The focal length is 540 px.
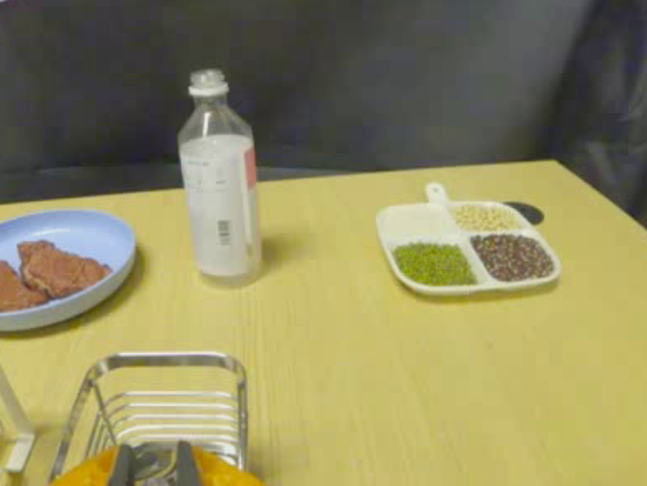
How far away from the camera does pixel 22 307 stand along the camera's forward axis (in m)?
0.398

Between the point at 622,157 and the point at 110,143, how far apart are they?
81.9cm

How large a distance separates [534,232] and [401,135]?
307 millimetres

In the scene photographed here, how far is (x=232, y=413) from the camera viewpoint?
32.2 centimetres

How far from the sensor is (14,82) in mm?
638

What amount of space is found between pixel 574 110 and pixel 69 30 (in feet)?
2.447

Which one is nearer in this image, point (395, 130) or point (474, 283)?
point (474, 283)

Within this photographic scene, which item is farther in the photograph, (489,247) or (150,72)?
(150,72)

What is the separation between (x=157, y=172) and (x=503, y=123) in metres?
0.513

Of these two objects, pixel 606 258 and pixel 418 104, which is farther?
pixel 418 104

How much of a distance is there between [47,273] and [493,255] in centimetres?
40.2

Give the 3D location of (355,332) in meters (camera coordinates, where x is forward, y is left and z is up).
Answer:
(0.407, -0.026, -0.076)

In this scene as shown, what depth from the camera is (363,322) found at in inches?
16.44

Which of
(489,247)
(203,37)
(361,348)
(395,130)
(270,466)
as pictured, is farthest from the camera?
(395,130)

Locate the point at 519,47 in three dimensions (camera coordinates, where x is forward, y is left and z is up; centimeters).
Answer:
(70.1, -30.1, 30.7)

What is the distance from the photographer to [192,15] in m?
0.634

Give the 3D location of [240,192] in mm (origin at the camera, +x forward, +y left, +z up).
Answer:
(432, 66, 47)

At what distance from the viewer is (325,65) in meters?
0.692

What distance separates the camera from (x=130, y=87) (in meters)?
0.671

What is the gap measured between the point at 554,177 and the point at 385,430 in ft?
1.661

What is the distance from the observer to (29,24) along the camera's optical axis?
599mm

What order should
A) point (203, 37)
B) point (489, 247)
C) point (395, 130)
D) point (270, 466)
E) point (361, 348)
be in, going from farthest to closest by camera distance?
point (395, 130) → point (203, 37) → point (489, 247) → point (361, 348) → point (270, 466)

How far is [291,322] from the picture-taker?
41.6 centimetres
